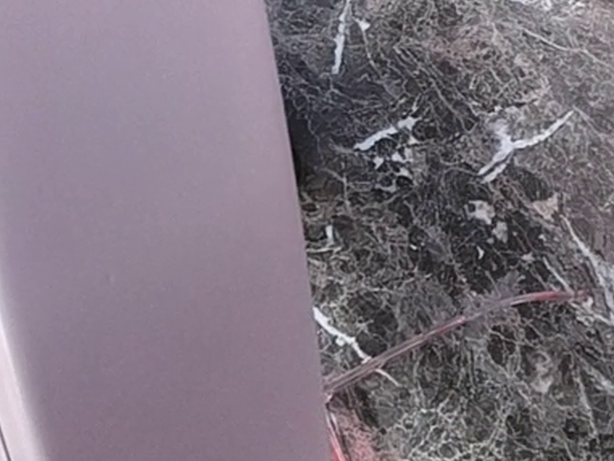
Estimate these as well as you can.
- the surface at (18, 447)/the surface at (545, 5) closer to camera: The surface at (18, 447).
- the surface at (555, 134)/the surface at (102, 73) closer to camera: The surface at (102, 73).
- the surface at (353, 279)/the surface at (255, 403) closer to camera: The surface at (255, 403).
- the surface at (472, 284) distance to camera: 27.3 cm.
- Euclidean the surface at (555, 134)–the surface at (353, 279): 14.0 cm.
